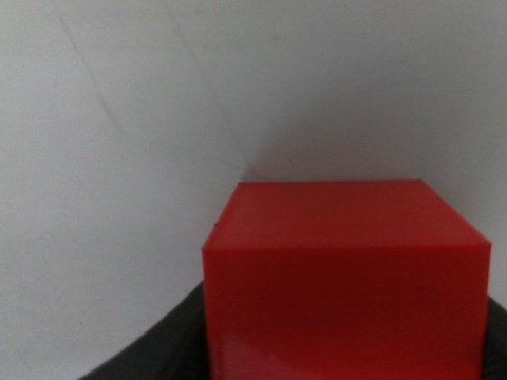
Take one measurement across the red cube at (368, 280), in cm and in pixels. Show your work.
True size: about 5.1 cm
Endpoints: (204, 280), (487, 280)
Size in the image = 487 - 204 = 283 px
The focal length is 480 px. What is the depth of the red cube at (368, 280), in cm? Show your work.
Depth = focal length * true size / size in the image = 480 * 5.1 / 283 = 8.7 cm
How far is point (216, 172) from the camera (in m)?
0.12
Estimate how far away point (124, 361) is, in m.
0.08
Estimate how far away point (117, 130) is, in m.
0.12
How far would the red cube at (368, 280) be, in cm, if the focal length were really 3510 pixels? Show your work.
Depth = focal length * true size / size in the image = 3510 * 5.1 / 283 = 63.3 cm
